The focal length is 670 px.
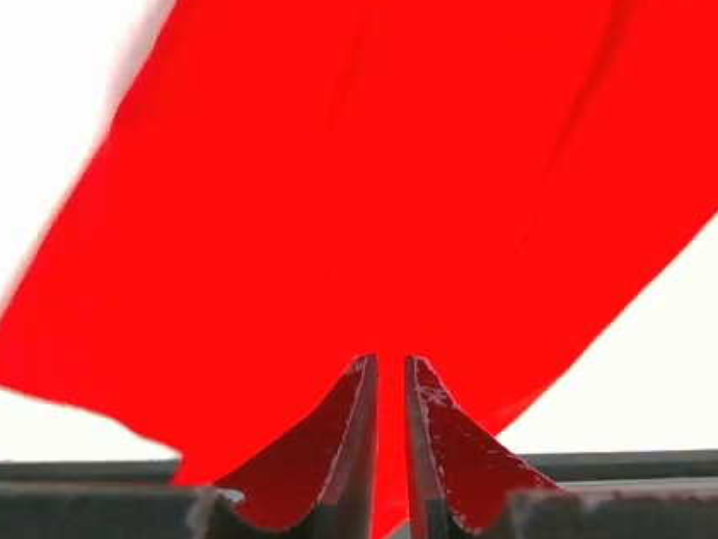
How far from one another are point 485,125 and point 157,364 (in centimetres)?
14.5

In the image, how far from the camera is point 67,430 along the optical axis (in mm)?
265

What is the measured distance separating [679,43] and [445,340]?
0.13m

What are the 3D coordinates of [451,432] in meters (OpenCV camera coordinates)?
(0.013, 0.024, 0.098)

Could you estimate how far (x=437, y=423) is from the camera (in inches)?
4.00

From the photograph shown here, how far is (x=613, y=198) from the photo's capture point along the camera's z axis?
247mm

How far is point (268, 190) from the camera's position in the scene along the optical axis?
0.23 metres

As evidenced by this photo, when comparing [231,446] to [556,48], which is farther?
[231,446]

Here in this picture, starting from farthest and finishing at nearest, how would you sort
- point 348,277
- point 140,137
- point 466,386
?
1. point 466,386
2. point 348,277
3. point 140,137

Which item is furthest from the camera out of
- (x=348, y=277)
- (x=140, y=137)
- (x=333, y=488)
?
(x=348, y=277)

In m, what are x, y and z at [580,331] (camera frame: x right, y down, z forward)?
(0.089, 0.026, 0.270)

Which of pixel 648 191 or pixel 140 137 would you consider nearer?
pixel 140 137

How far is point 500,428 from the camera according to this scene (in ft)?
0.95

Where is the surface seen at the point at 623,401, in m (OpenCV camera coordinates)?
(0.119, 0.060, 0.299)

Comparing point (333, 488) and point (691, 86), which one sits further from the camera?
point (691, 86)

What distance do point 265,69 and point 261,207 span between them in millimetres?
46

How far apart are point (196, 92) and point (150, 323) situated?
0.277 ft

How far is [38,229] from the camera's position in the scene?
226 mm

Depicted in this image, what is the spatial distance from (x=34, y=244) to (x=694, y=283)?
9.80 inches

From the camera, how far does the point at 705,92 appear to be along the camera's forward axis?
0.23 metres

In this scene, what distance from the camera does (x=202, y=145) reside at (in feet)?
0.71

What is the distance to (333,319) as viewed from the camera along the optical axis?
25.4 cm

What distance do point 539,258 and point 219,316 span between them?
4.76 inches
